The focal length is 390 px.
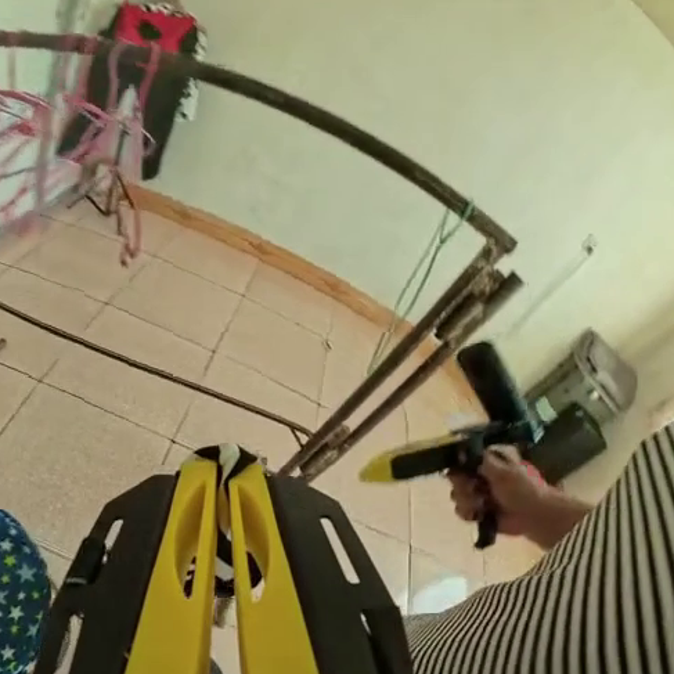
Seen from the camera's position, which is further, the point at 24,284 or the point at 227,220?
the point at 227,220

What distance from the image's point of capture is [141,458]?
3.367ft

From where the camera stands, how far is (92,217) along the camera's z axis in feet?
5.816

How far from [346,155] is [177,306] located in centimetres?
111.3

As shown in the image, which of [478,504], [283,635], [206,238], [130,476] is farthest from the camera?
[206,238]

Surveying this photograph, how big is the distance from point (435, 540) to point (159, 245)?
1896mm

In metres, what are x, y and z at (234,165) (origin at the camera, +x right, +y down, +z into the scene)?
(-0.467, -0.920, 1.972)

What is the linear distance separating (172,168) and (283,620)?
7.513ft

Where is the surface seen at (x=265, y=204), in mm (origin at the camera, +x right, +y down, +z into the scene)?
(-345, -727, 2095)

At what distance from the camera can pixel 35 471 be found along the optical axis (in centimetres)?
79.6

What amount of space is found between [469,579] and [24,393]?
6.230 feet

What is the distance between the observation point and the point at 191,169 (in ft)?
6.472

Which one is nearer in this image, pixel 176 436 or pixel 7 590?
pixel 7 590

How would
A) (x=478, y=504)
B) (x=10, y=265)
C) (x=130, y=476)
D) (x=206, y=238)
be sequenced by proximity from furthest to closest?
(x=206, y=238)
(x=10, y=265)
(x=130, y=476)
(x=478, y=504)

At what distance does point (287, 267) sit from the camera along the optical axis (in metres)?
2.280

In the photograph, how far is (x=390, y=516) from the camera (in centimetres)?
143.7

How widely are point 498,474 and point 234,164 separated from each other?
2037 millimetres

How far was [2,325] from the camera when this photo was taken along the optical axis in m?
1.055

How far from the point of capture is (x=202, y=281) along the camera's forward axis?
182.7 cm

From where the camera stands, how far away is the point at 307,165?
1.970 meters

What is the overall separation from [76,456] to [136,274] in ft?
3.151

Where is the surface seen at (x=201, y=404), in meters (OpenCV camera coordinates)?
(-0.474, 0.227, 1.307)

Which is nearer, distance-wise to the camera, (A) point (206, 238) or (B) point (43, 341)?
(B) point (43, 341)
